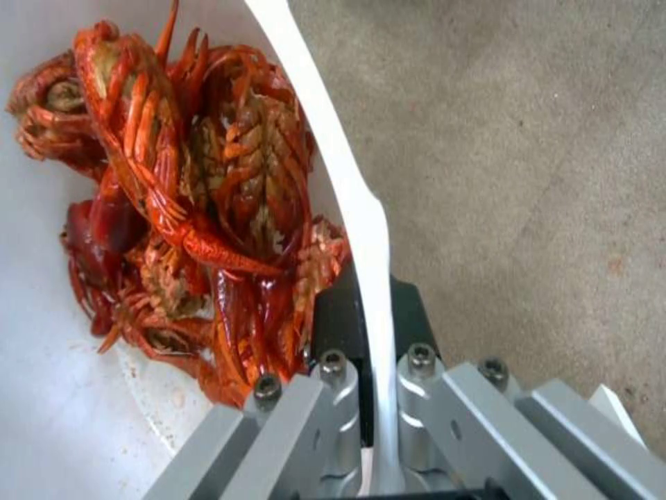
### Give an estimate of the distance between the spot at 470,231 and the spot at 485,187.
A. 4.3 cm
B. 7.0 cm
B

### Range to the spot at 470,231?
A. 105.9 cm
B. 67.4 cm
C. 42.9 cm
B

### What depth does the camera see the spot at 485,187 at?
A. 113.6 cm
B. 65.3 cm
B

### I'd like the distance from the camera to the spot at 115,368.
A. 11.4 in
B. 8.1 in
B

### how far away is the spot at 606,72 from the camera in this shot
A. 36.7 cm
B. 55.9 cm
B

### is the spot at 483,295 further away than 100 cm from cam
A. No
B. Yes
A

